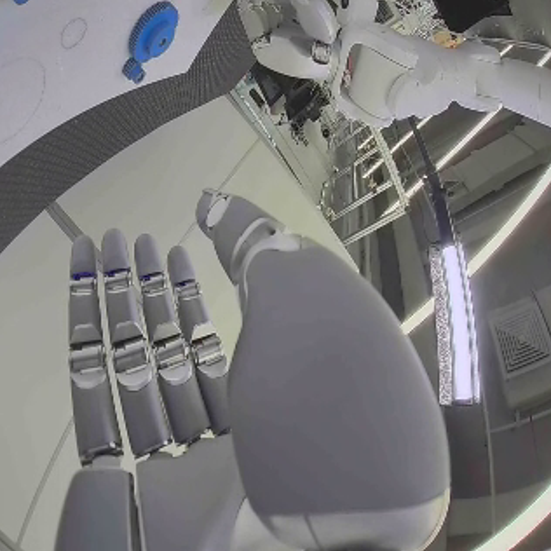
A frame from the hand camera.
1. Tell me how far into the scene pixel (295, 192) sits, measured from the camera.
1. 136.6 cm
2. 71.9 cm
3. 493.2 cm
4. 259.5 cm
1
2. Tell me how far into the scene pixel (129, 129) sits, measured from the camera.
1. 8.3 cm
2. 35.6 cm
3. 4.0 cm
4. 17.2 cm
2
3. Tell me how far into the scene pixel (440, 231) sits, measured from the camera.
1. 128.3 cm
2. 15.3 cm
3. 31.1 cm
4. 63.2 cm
4
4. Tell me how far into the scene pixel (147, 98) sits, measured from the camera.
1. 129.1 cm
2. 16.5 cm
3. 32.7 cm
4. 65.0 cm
3
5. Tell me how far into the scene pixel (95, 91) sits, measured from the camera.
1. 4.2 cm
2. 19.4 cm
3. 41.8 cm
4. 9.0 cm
2
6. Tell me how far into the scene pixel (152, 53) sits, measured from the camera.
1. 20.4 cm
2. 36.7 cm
1
